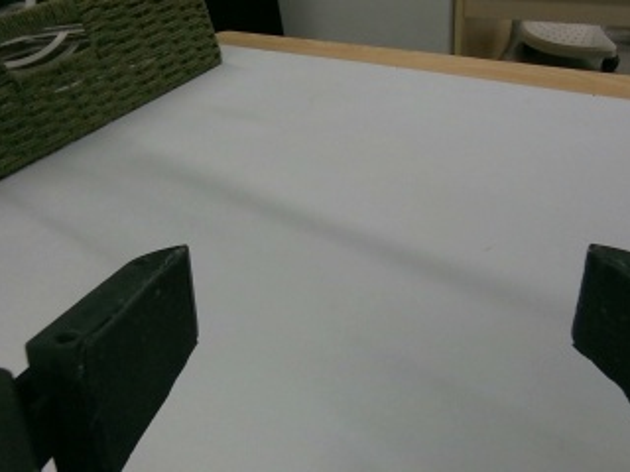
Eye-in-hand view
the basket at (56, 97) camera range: 44 cm
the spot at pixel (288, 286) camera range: 26 cm
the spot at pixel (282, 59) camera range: 54 cm
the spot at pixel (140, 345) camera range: 7 cm
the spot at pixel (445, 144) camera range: 34 cm
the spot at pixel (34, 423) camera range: 6 cm
